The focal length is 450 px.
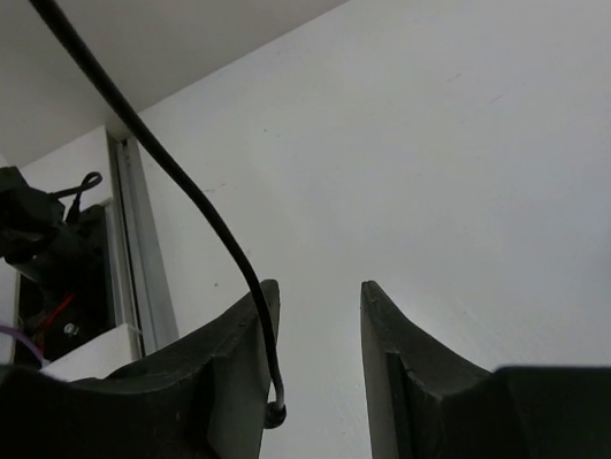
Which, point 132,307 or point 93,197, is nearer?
point 132,307

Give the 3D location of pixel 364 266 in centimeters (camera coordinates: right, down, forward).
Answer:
(4.9, 3.1, 37.7)

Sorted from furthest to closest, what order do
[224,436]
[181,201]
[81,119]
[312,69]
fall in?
[81,119], [312,69], [181,201], [224,436]

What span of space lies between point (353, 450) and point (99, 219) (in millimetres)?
402

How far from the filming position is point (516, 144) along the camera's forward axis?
40.0 centimetres

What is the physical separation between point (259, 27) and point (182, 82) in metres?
0.143

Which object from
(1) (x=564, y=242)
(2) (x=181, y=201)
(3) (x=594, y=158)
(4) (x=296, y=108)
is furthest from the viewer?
(4) (x=296, y=108)

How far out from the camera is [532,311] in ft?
0.988

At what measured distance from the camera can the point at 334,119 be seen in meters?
0.521

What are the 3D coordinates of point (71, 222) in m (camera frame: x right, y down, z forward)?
(-0.268, -0.008, 0.534)

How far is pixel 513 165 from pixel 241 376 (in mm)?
360

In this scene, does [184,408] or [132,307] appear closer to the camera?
[184,408]

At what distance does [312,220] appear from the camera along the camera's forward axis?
431 millimetres

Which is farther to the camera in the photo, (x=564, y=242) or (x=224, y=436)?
(x=564, y=242)

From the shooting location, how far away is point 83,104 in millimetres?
670

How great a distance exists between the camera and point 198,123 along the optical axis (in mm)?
618

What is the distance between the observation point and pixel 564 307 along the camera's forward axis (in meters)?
0.294

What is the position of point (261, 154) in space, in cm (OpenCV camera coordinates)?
(-5.0, -8.6, 52.6)

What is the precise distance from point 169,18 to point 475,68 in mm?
421

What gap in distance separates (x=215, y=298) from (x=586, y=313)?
0.296m

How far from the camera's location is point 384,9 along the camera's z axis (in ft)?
2.121

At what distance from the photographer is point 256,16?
2.216 ft
